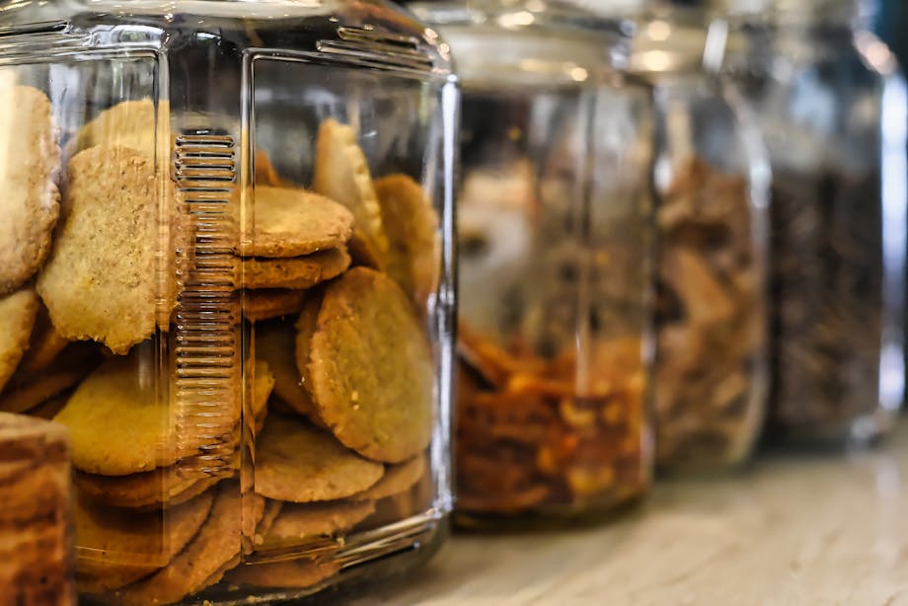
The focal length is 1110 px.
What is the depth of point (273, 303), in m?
0.50
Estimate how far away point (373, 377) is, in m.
0.54
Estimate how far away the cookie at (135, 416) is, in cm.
48.5
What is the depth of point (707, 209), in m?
0.86
